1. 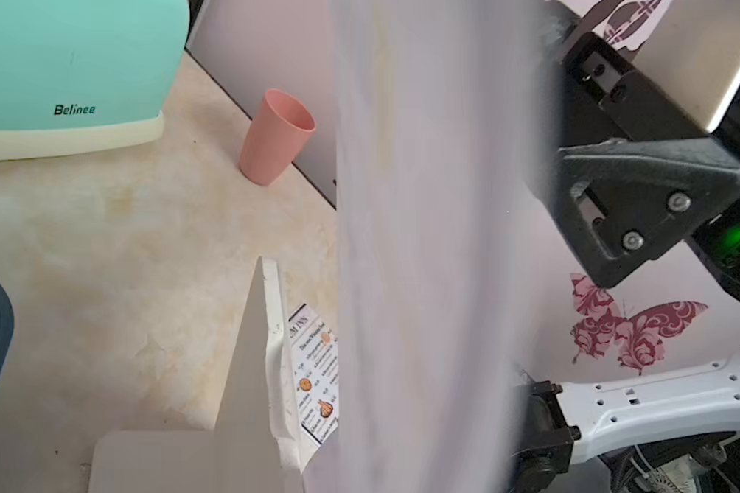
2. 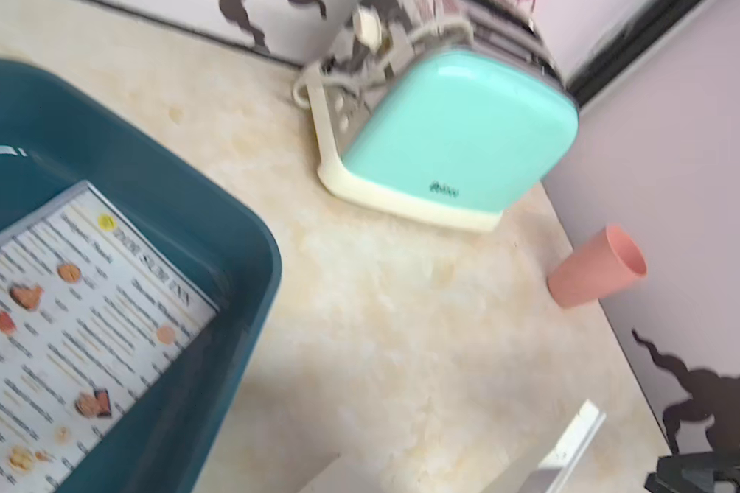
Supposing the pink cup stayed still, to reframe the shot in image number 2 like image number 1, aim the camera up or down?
Down.
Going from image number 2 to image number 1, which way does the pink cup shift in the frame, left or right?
Left.
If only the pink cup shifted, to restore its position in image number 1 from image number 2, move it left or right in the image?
Left.
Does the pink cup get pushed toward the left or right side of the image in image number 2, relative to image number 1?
Right.
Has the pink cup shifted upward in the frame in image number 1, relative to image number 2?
Yes.
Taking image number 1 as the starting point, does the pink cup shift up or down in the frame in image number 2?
Down.
